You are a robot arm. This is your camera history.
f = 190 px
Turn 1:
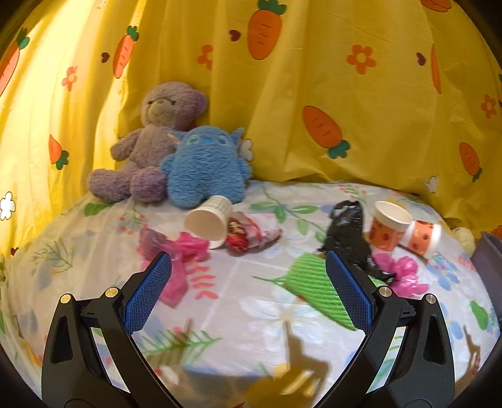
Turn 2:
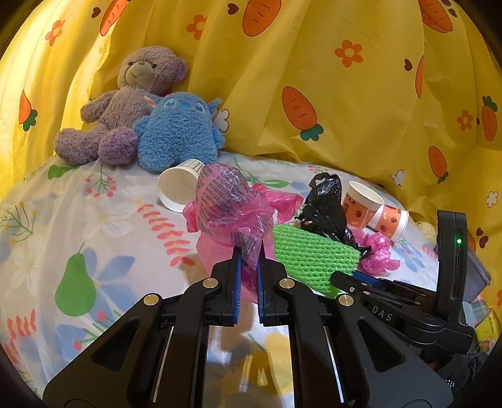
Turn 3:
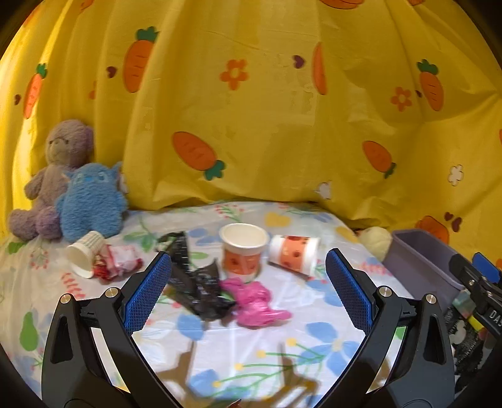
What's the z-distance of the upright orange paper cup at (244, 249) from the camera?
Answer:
25.5 cm
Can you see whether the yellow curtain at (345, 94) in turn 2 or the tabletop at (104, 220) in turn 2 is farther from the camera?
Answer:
The yellow curtain
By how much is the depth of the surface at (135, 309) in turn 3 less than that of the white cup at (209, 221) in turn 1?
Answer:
20.5 cm
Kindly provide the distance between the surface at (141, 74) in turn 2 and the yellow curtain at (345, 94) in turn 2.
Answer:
51.1 cm
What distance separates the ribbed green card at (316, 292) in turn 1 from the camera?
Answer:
19.1 cm
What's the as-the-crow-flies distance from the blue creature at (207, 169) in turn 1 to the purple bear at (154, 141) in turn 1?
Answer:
20.4 cm
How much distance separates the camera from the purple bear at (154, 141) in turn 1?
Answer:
44.3 cm
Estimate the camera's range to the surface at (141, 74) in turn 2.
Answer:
33.4 cm
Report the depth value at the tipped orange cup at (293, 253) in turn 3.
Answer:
29.9 cm
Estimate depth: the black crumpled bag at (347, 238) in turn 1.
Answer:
20.4 cm
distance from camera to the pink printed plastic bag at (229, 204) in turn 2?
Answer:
10.5 cm
